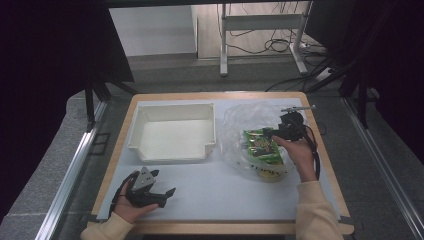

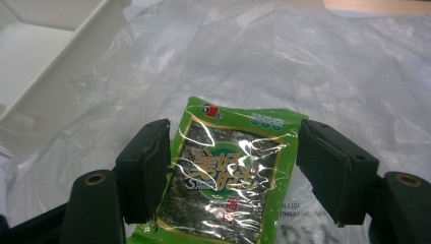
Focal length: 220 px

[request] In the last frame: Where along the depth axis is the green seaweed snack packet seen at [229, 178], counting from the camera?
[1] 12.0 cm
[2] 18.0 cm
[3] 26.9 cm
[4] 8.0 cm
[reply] [2]
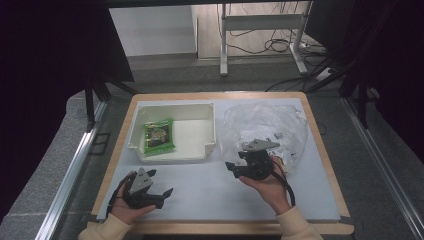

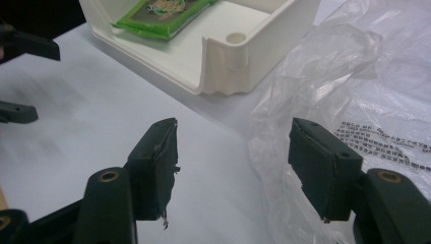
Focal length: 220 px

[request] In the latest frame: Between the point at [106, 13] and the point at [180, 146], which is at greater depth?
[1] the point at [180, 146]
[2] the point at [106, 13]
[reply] [2]
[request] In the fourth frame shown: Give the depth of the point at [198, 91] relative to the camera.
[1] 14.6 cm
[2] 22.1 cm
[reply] [2]
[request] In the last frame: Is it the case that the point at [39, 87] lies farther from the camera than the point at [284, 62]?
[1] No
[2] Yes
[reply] [2]
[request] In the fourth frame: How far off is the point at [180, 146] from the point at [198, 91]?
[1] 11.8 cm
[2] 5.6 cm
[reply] [2]
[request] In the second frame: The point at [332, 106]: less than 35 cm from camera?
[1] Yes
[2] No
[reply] [1]
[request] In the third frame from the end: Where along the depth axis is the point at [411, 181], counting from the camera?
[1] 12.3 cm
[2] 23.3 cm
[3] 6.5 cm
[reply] [3]
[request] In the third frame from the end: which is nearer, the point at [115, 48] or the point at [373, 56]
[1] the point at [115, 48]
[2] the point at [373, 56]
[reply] [2]
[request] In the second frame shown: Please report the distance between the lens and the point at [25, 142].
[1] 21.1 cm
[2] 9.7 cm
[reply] [1]
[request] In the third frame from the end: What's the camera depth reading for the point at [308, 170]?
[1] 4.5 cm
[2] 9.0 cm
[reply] [2]
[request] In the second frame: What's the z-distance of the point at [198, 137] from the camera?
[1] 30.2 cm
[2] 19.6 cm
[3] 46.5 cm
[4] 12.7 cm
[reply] [2]
